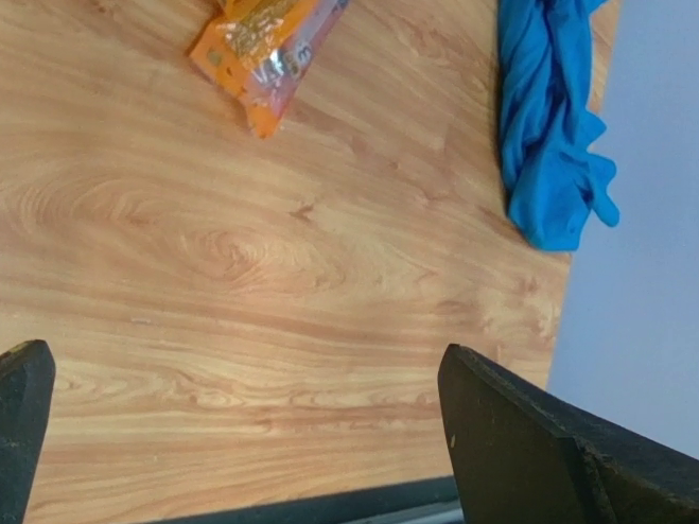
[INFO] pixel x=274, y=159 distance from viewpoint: 17.2 inches
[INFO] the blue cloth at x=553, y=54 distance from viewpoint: 25.6 inches
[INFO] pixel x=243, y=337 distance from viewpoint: 17.2 inches
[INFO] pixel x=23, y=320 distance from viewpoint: 12.3 inches
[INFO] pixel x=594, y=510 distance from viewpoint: 3.4 inches
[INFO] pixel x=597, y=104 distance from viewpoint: 34.8 inches
